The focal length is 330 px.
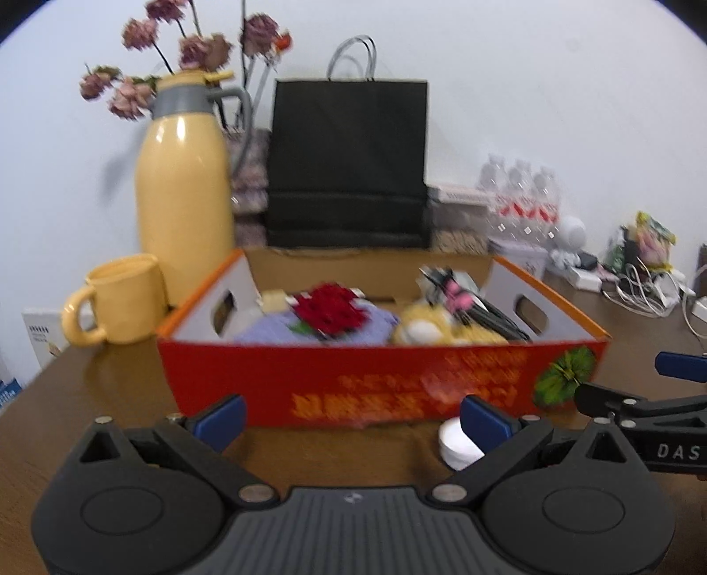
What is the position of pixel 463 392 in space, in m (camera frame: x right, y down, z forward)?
(0.072, 0.048, 0.207)

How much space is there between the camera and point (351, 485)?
177mm

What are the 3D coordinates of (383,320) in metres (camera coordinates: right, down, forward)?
(0.026, 0.001, 0.294)

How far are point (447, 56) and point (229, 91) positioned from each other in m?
0.443

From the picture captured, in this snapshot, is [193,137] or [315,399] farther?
[193,137]

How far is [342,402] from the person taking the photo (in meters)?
0.204

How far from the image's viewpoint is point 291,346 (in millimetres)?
181

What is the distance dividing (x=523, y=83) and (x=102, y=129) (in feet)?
3.126

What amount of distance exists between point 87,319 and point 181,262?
0.489ft

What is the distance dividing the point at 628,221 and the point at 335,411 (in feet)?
2.958

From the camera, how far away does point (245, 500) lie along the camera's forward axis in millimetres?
56

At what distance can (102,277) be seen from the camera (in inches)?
12.33

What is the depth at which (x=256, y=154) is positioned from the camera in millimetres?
473

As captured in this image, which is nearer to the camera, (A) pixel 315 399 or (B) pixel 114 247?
(A) pixel 315 399

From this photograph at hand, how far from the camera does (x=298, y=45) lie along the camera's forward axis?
46.7 centimetres

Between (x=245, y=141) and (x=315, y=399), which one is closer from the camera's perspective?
(x=315, y=399)

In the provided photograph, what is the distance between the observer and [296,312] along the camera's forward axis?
25.8 cm

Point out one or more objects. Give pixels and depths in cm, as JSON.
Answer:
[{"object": "red box", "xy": [379, 380], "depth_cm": 19.6}, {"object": "black bag", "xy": [349, 163], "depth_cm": 48.3}, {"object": "brown table", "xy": [133, 411], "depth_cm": 21.6}, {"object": "white disc", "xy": [458, 444], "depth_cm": 18.5}, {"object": "red flower", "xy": [328, 309], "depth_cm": 25.6}, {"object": "yellow flask", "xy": [184, 199], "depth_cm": 34.4}]
